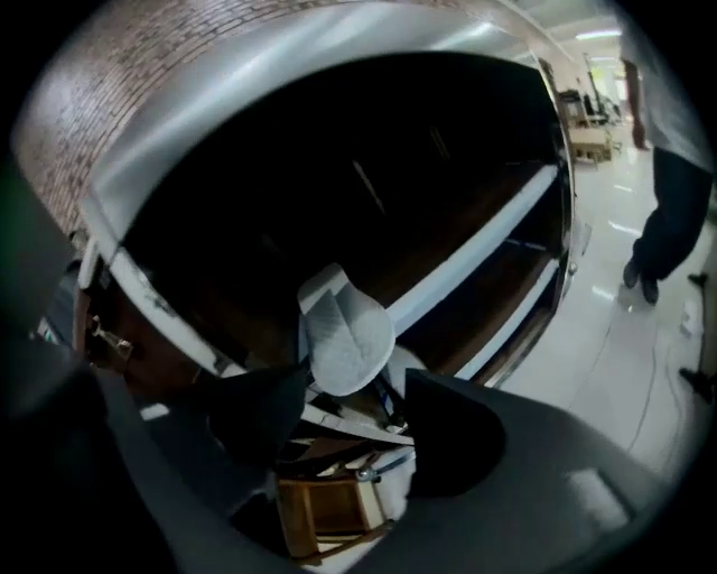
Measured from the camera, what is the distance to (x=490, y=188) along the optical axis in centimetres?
32.0

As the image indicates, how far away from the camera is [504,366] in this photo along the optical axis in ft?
1.737

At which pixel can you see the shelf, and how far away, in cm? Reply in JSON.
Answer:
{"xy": [476, 259], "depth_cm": 24.0}

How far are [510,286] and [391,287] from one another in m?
0.459

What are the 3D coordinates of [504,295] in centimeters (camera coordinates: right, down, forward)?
(44.2, 2.7, 42.1)

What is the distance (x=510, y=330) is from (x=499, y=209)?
326 millimetres

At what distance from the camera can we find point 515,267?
458mm

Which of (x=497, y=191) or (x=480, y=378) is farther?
(x=480, y=378)

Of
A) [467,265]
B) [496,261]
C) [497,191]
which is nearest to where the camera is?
[467,265]

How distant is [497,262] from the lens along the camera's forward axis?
1.690 ft

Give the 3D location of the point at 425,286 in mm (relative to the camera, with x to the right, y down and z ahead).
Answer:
(95, 0, 233)

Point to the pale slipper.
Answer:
[342,335]

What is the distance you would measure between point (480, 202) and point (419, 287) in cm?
26.7

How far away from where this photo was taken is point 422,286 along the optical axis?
233 millimetres

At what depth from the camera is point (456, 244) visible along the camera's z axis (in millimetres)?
247

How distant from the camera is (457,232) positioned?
27.0cm

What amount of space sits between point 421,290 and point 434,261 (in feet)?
0.177

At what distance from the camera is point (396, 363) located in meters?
0.426

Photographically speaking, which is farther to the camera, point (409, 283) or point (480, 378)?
point (480, 378)
